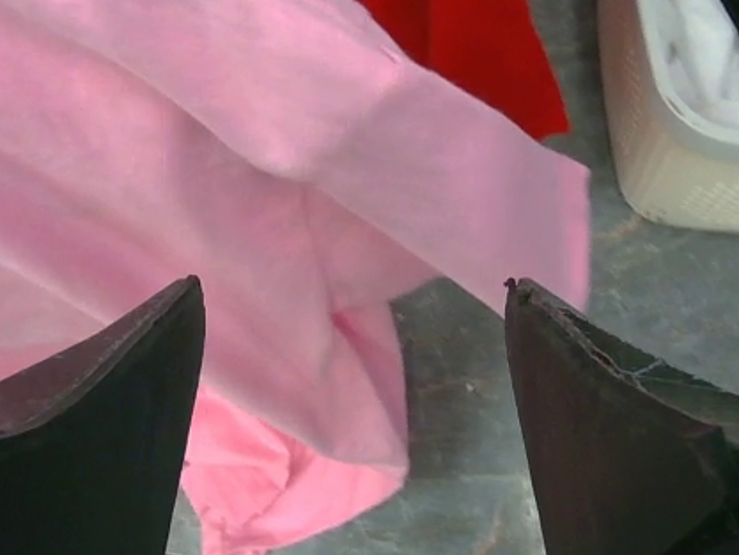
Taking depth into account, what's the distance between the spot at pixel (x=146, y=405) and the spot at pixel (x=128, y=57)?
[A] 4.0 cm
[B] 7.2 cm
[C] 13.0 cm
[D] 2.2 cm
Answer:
[B] 7.2 cm
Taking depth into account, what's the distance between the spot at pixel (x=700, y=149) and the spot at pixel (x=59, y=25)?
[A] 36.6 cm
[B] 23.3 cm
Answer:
[A] 36.6 cm
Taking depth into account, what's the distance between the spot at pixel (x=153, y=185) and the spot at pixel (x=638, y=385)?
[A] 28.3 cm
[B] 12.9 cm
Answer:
[B] 12.9 cm
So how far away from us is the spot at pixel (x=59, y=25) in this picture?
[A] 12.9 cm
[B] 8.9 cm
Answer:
[A] 12.9 cm
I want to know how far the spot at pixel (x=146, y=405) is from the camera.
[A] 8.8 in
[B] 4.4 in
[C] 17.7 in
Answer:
[B] 4.4 in
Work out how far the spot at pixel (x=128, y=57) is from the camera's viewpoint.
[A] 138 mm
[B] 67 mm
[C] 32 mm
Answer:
[A] 138 mm
